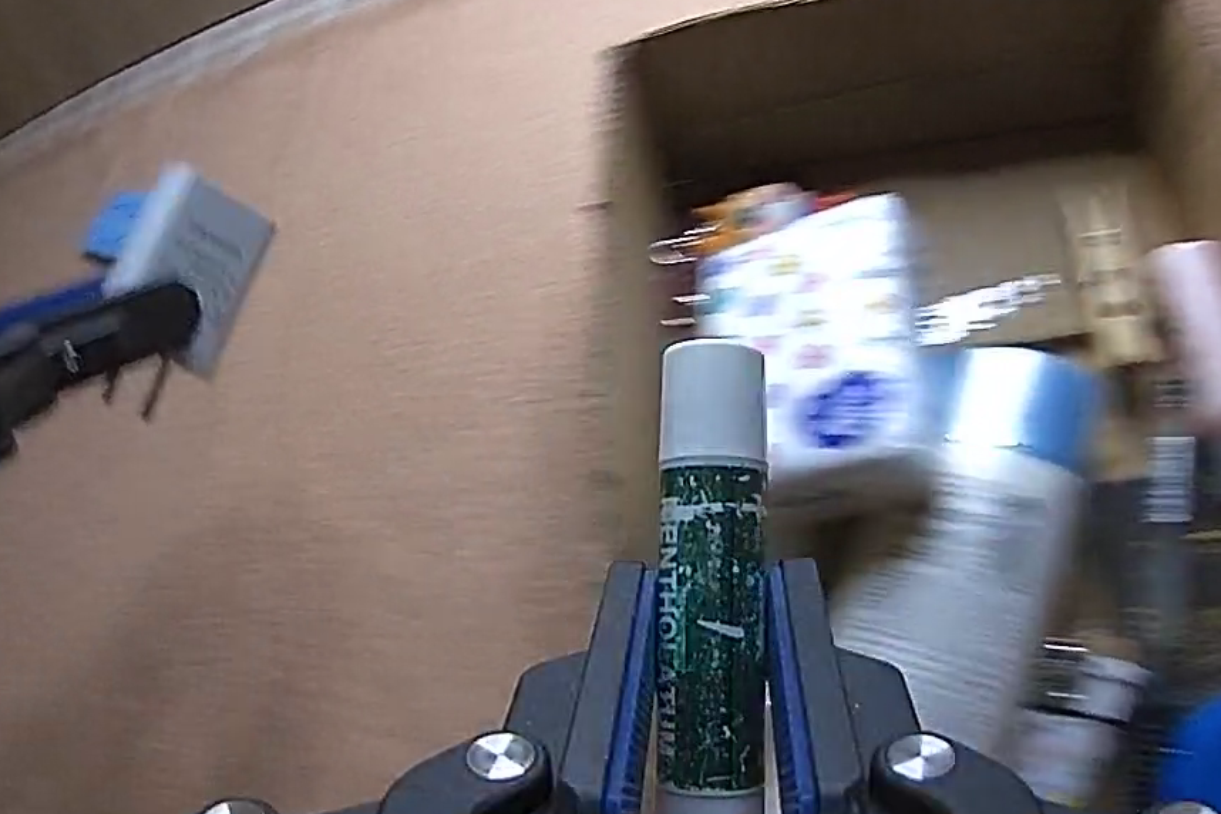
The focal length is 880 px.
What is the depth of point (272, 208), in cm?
34.5
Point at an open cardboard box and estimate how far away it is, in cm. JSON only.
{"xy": [626, 171], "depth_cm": 23.1}
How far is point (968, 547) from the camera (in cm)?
18.6
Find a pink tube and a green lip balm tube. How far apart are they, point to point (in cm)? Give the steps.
Pink tube: at (1217, 329), depth ≈ 20.3 cm
Green lip balm tube: at (707, 587), depth ≈ 11.5 cm
Gap in the image plane ≈ 13.9 cm
Depth gap = 20.3 − 11.5 = 8.8 cm
Straight-line distance = √(gap in the image plane² + depth gap²) = √(13.9² + 8.8²) = 16.5 cm
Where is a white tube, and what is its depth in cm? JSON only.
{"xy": [974, 541], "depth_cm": 18.6}
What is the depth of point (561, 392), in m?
0.27
